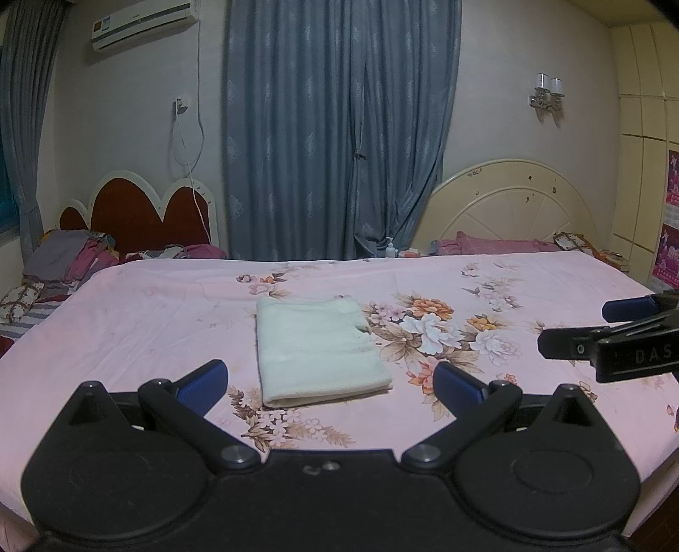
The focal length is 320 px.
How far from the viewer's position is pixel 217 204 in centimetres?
186.7

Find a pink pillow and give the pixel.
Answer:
[496, 247]

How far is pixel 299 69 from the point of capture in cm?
152.4

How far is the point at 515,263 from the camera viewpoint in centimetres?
89.8

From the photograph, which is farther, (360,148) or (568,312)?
(360,148)

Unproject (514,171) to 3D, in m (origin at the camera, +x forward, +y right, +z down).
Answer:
(1.824, 1.273, -0.818)

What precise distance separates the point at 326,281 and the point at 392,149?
1.342 meters

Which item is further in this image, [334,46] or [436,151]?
[436,151]

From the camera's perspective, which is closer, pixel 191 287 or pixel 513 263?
pixel 191 287

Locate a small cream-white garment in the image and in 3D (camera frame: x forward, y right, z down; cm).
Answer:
(319, 350), at (45.4, -1.9, 8.9)

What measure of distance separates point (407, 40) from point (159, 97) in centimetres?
163.1

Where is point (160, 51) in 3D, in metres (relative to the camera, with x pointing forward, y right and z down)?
(1.416, -1.153, -1.589)

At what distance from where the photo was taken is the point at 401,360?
1.597 feet

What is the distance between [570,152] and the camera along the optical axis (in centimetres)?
175.6

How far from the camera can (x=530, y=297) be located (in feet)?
2.273

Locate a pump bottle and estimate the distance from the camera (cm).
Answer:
(389, 248), 187.0 cm

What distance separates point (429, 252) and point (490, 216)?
52.4 cm

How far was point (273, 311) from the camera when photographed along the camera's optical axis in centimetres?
54.2

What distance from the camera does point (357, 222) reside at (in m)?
1.926

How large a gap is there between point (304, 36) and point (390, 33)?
53.1 cm

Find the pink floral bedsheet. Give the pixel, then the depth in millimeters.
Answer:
(148, 323), 558 millimeters
